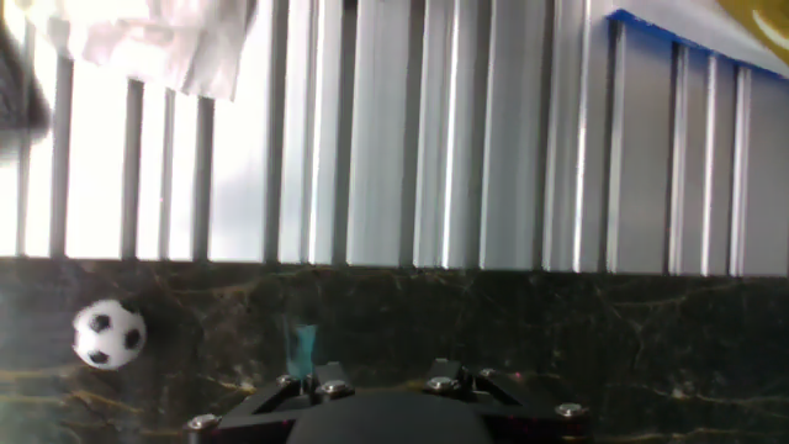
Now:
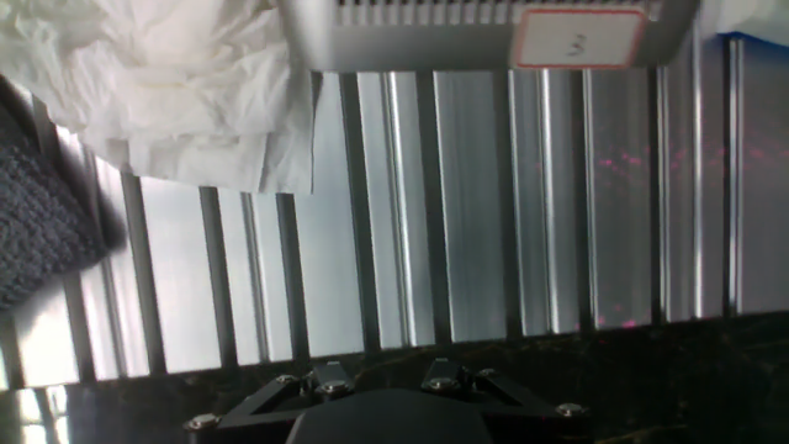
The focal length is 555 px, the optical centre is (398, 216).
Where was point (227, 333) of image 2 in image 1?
[131, 225]
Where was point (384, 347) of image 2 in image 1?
[282, 261]
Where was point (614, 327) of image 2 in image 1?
[498, 268]
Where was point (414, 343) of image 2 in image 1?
[312, 261]
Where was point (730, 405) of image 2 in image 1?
[600, 358]
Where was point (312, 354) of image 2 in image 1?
[211, 259]
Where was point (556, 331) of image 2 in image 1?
[445, 264]
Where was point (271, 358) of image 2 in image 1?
[170, 256]
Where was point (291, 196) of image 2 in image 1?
[212, 102]
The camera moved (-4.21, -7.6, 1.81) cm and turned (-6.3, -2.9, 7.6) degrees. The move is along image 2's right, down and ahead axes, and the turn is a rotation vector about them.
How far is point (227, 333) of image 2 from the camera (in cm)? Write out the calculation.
Same point in image 1: (131, 225)
Lens distortion: small
With the camera's turn undone = (131, 225) rotated by (6.3, 2.9, -7.6) degrees = (164, 197)
Parallax in y = 197 - 333 = -136 px
Pixels from centre = 197 - 216 = -19 px
Depth = (focal length · move down - pixels from centre · move ahead) / parallax = (555 · (-7.6) - (-19) · 1.81) / (-136) = (-4218 - (-34.39)) / (-136) = -4183.61 / (-136) = 30.8 cm
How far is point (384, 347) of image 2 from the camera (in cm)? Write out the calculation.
Same point in image 1: (282, 261)
Lens distortion: small
With the camera's turn undone = (282, 261) rotated by (6.3, 2.9, -7.6) degrees = (314, 213)
Parallax in y = 213 - 347 = -134 px
Pixels from centre = 213 - 216 = -3 px
Depth = (focal length · move down - pixels from centre · move ahead) / parallax = (555 · (-7.6) - (-3) · 1.81) / (-134) = (-4218 - (-5.43)) / (-134) = -4212.57 / (-134) = 31.4 cm
